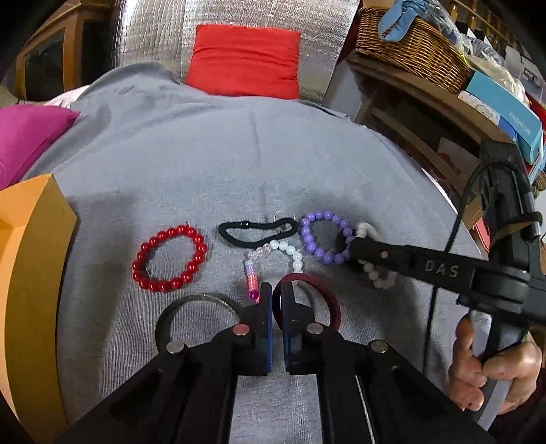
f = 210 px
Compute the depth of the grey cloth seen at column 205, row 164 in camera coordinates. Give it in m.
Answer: 0.236 metres.
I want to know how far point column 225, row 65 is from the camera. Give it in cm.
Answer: About 51.9 centimetres from the camera.
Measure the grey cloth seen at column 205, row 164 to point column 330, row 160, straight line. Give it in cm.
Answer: Roughly 18.9 centimetres.
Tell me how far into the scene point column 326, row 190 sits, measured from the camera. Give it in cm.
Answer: Depth: 24.8 centimetres.
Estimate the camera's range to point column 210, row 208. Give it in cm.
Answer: Roughly 19.3 centimetres from the viewpoint.
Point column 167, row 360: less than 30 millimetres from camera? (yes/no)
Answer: No
